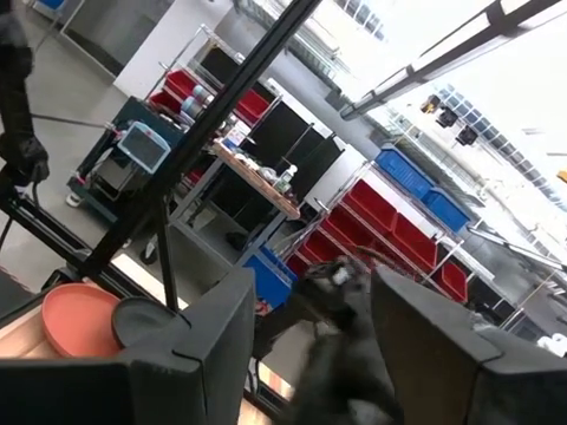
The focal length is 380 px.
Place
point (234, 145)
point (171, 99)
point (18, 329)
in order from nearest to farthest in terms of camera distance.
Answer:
point (18, 329), point (234, 145), point (171, 99)

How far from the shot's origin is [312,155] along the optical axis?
4563mm

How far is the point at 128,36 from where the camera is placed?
511.0cm

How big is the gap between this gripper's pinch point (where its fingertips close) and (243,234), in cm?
342.6

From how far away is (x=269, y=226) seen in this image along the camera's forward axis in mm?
2776

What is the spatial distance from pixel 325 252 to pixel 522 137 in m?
2.440

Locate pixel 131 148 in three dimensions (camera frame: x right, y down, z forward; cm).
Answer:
(-101.4, -42.9, 251.8)

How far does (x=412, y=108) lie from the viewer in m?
4.805

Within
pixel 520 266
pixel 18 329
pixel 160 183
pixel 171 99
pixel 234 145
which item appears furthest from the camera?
pixel 520 266

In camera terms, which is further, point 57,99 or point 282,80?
point 282,80

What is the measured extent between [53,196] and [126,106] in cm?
80.1

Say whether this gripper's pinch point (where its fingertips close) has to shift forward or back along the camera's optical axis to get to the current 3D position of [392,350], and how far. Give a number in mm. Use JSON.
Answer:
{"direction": "back", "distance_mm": 22}

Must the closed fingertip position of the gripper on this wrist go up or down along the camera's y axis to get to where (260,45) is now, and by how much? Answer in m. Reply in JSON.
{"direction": "up", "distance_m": 0.335}

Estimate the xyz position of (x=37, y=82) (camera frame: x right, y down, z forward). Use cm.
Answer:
(-272.8, -144.5, 413.0)

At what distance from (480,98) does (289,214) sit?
2.804 m

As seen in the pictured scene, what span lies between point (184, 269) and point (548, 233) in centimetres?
422.8

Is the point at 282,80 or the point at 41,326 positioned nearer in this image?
the point at 41,326

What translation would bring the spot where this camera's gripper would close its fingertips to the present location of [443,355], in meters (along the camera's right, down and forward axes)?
(0.020, 0.006, -0.042)

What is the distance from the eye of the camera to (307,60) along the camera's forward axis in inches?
194.48

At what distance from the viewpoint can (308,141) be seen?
466.2 centimetres

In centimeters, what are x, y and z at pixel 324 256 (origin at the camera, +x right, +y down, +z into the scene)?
(39.9, 43.8, 378.3)

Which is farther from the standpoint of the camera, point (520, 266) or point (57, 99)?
point (520, 266)

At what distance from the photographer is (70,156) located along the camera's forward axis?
3.283 metres

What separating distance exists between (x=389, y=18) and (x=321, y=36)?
1112 millimetres

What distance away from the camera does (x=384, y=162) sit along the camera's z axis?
3754mm

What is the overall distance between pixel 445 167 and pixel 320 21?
230.5cm

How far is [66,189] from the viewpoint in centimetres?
277.4
